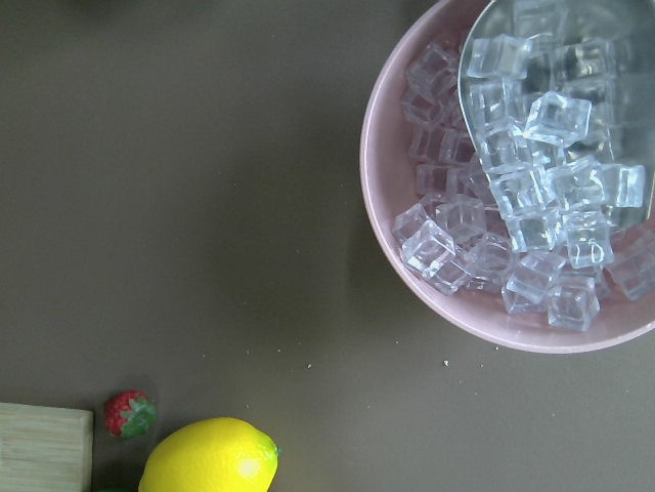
* **distant one of pixel (443, 85), pixel (396, 38):** Pixel (396, 38)
* **depth to pixel (177, 295):** 35 cm
* **depth at pixel (384, 160):** 29 cm
* **nearer item, pixel (524, 379) vs pixel (535, 86):** Pixel (535, 86)
* **pixel (419, 260) depth:** 27 cm
